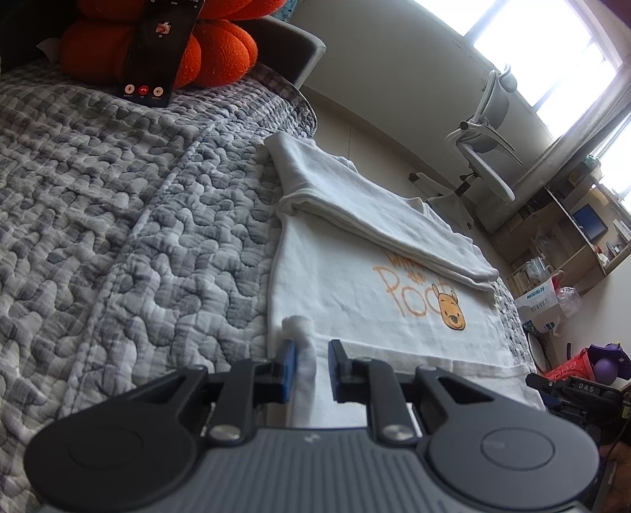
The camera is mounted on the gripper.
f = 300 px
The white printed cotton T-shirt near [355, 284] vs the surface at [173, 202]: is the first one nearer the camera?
No.
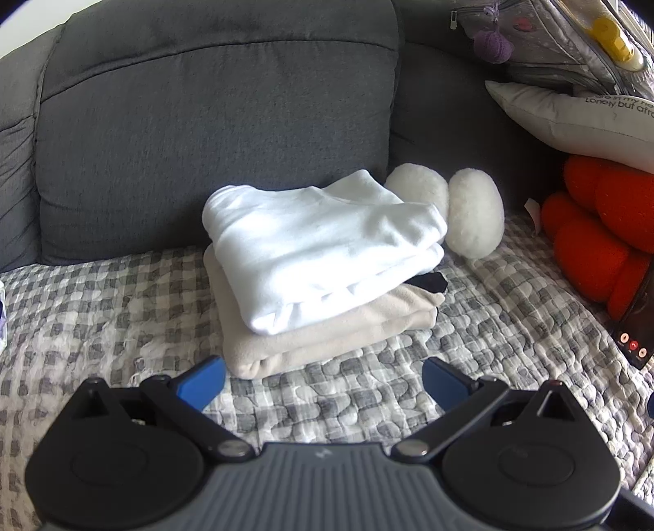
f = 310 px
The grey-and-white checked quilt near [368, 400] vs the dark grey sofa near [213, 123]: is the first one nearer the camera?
Yes.
